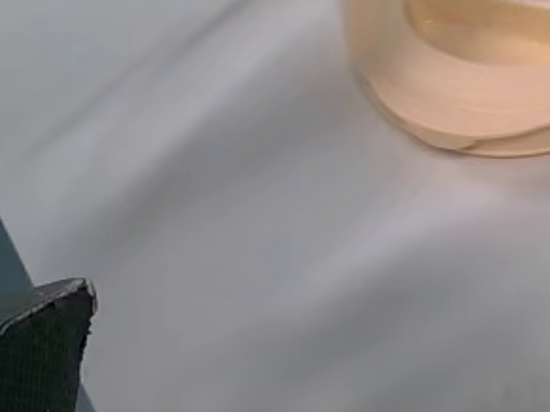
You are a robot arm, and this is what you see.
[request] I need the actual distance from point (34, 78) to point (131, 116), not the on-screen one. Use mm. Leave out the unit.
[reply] 64
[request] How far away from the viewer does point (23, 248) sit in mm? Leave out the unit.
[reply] 297
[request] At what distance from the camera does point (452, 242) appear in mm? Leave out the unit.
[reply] 258
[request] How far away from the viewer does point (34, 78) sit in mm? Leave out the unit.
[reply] 361
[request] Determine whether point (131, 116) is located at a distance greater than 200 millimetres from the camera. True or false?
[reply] true
